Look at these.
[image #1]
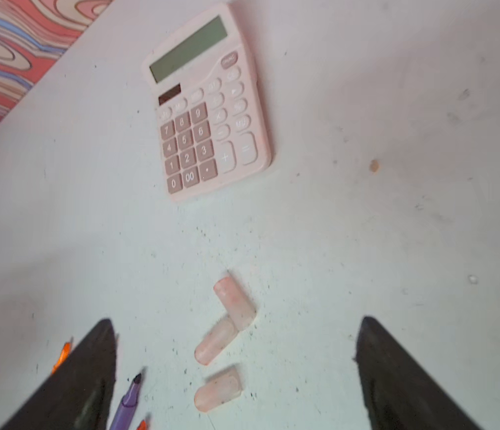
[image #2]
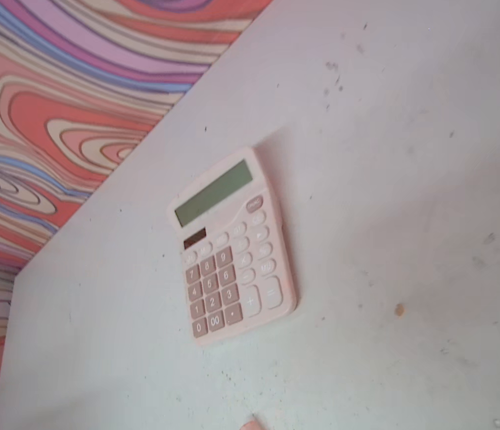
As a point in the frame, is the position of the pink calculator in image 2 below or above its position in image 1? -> Below.
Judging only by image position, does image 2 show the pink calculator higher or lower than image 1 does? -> Lower.
